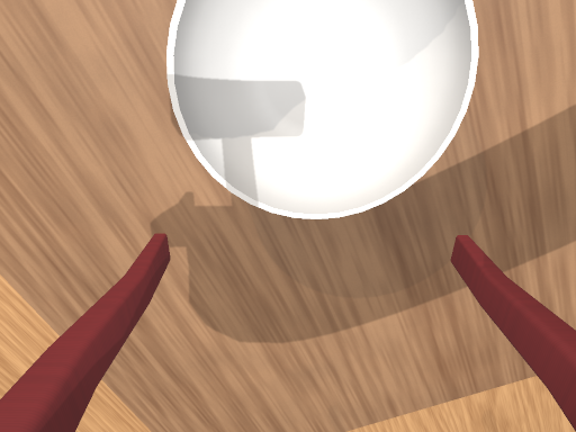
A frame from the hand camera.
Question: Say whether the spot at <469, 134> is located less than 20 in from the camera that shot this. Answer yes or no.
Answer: Yes.

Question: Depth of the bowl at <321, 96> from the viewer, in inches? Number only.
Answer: 8.2

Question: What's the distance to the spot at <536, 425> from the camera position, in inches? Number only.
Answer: 13.9

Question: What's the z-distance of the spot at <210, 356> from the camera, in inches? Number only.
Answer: 11.7

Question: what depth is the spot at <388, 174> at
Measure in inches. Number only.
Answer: 8.1

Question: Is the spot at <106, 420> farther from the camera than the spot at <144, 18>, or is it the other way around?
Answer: spot at <106, 420>

